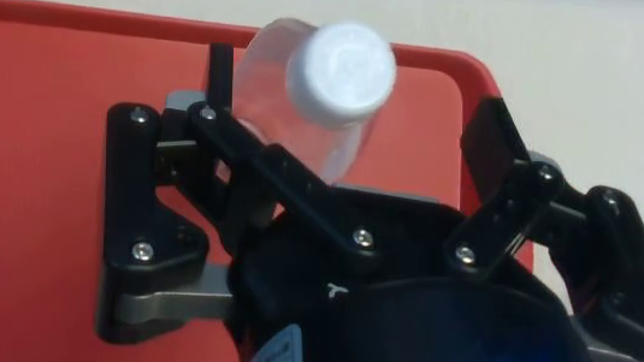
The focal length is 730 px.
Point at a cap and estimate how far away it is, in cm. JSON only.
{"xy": [341, 71], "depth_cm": 23.6}
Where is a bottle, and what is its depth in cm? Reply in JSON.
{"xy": [312, 85], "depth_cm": 23.4}
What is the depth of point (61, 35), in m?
0.44
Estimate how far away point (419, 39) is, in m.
0.49
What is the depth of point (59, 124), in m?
0.44
